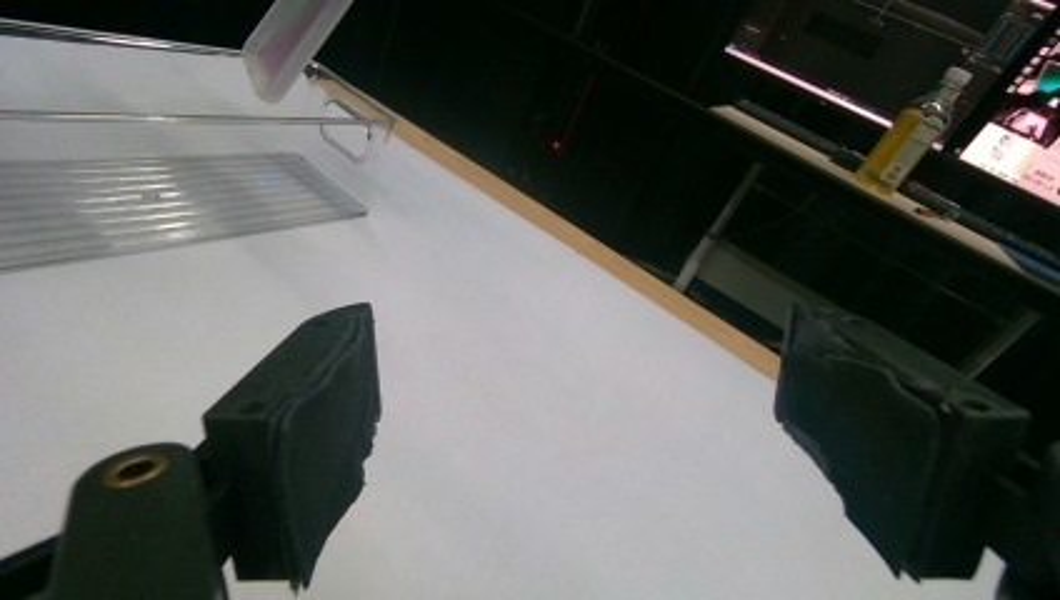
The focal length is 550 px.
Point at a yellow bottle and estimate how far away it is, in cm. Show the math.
Location: (911, 136)
Endpoints: (898, 113), (931, 141)
Size in pixels = sqrt((931 - 898)**2 + (141 - 113)**2) = 43 px
Physical size ~ 8.1 cm
Depth = focal length * physical size / size in pixels = 550 * 8.1 / 43 = 103.6 cm
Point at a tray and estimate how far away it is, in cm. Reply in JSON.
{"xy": [151, 198], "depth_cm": 30.9}
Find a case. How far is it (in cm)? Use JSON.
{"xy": [293, 31], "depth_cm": 31.0}
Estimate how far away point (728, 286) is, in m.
1.729
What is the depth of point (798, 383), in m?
0.092
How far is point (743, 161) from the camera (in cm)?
166.1
